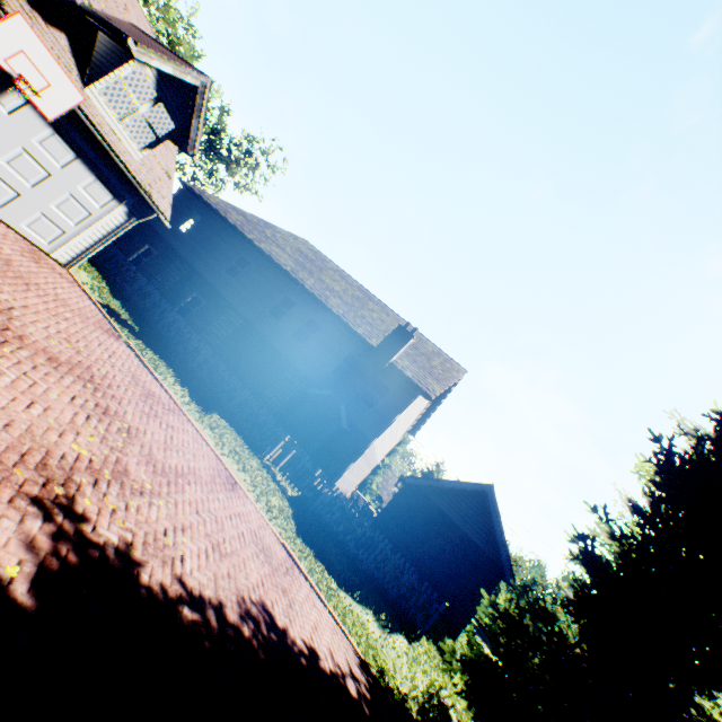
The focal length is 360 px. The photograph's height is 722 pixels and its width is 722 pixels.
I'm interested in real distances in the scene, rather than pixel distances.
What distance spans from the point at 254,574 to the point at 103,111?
12350 millimetres

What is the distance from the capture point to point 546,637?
8773 mm

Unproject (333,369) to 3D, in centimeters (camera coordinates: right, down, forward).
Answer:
(-141, 43, 1836)

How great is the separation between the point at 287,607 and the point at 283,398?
1182cm

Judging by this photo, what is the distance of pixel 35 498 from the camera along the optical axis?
3605 millimetres

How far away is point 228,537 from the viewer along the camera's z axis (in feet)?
21.8

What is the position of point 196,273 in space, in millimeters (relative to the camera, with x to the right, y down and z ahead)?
(-9541, -5082, 20984)

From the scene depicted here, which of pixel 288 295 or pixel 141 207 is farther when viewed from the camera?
pixel 288 295

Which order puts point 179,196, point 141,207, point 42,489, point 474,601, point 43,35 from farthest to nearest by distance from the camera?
1. point 179,196
2. point 474,601
3. point 141,207
4. point 43,35
5. point 42,489

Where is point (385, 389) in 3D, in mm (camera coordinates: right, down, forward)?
(1226, 1454, 18250)

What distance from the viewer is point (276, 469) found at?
14.2 meters

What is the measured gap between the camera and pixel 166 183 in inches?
512

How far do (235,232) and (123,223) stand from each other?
1032 cm

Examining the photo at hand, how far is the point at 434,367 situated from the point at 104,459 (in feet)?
57.2

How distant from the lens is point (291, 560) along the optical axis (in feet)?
28.7

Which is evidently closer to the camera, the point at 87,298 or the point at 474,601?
the point at 87,298

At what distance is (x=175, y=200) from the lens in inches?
911

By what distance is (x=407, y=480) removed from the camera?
1572 cm

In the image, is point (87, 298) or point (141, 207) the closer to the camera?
point (87, 298)

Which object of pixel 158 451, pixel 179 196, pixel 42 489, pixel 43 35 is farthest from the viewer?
pixel 179 196

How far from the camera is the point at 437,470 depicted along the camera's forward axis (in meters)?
41.3

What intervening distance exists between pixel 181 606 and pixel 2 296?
618 centimetres

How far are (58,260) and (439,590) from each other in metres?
18.1
